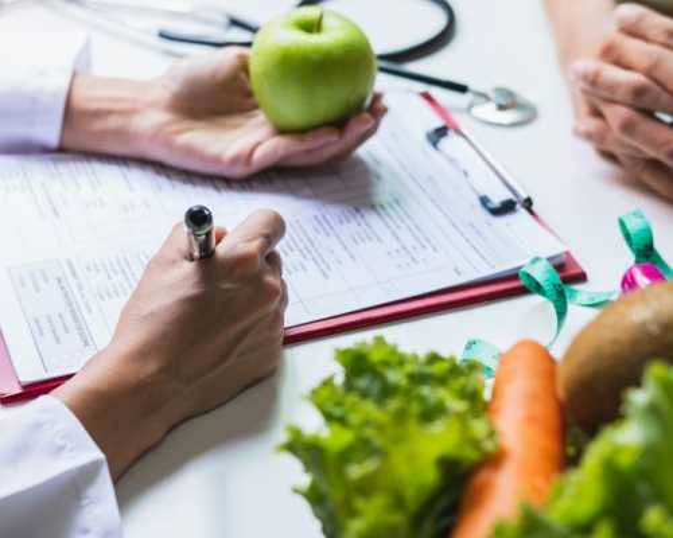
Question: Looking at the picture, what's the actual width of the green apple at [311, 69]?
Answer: Around 74 millimeters.

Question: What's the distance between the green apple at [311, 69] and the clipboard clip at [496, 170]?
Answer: Around 135 millimeters.

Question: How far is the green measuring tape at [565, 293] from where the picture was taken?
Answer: Around 877 millimeters.

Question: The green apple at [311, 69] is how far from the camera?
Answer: Around 954 millimeters.

